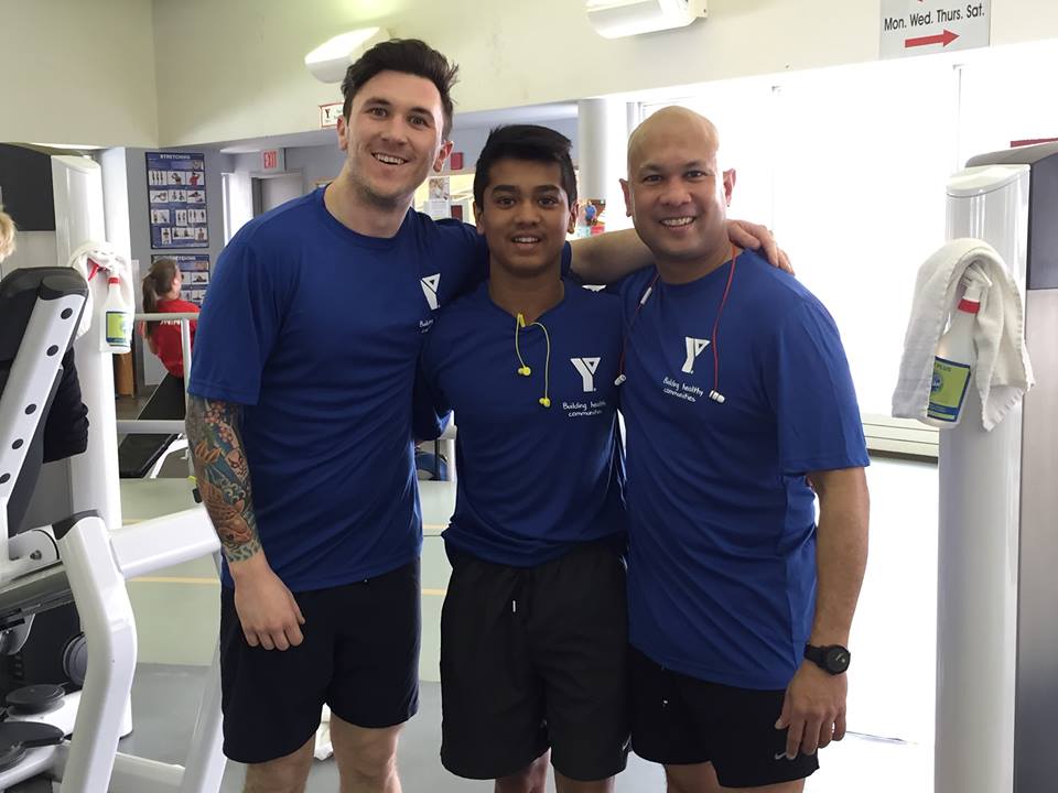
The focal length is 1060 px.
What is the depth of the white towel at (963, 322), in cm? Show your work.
Endpoints: (956, 238), (956, 425)
Physical span ≈ 34.2 cm
Span in the image = 425 − 238 = 187 px
Distance from the camera = focal length × physical span ÷ span in the image = 1060 × 34.2 ÷ 187 = 193.9 cm
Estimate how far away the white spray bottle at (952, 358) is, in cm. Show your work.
Endpoints: (976, 271), (938, 426)
Physical span ≈ 29.5 cm
Span in the image = √((976 − 938)² + (426 − 271)²) = 160 px
Distance from the camera = focal length × physical span ÷ span in the image = 1060 × 29.5 ÷ 160 = 195.4 cm
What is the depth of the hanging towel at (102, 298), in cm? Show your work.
Endpoints: (98, 242), (110, 353)
Physical span ≈ 34.0 cm
Span in the image = √((110 − 98)² + (353 − 242)²) = 112 px
Distance from the camera = focal length × physical span ÷ span in the image = 1060 × 34.0 ÷ 112 = 321.8 cm
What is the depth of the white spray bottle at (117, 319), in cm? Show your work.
Endpoints: (117, 277), (117, 354)
Physical span ≈ 23.5 cm
Span in the image = 354 − 277 = 77 px
Distance from the camera = focal length × physical span ÷ span in the image = 1060 × 23.5 ÷ 77 = 323.5 cm
